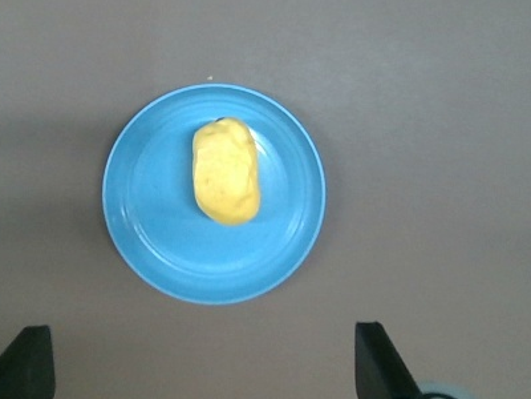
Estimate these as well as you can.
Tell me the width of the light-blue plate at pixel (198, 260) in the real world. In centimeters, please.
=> Approx. 19.6 cm.
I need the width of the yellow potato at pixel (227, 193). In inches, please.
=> Approx. 2.1 in.
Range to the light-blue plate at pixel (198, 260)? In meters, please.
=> Approx. 0.469 m.
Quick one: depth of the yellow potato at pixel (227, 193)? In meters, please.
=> Approx. 0.425 m.
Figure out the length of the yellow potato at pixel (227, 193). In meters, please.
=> Approx. 0.089 m.
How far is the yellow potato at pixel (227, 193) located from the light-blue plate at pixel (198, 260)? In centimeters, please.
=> Approx. 8.3 cm.
